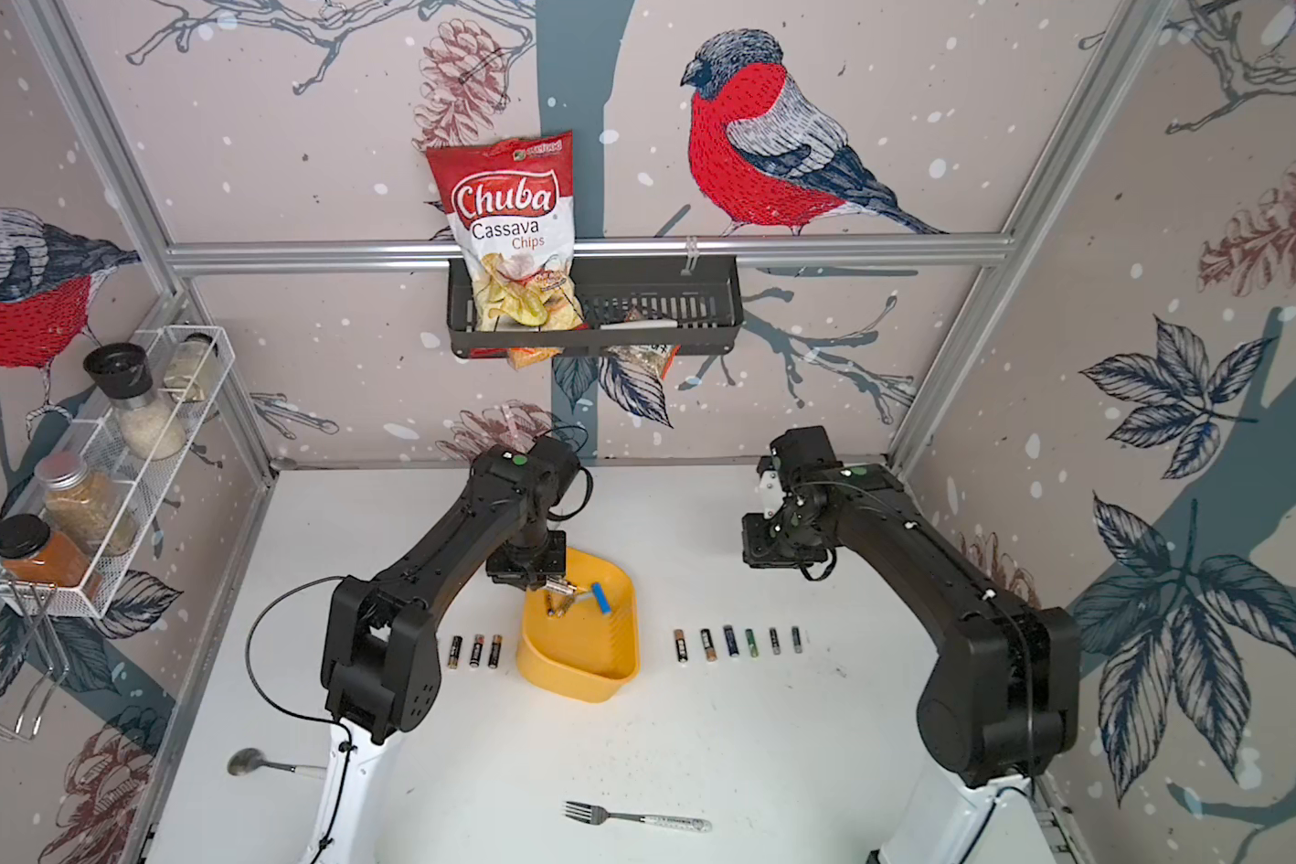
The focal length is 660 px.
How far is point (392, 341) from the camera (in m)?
1.100
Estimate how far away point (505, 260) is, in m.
0.868
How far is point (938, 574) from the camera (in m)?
0.553
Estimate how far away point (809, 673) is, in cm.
96.4
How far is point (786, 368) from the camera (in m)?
1.164
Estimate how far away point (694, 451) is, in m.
1.266
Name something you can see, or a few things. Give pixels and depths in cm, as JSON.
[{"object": "red cassava chips bag", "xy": [519, 250], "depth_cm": 86.0}]
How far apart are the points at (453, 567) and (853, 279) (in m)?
0.817
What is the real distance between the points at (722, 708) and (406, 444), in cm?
72.6
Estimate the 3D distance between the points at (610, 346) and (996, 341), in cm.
62.3
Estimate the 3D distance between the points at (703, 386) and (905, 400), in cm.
37.5
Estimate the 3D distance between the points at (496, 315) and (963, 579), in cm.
62.3
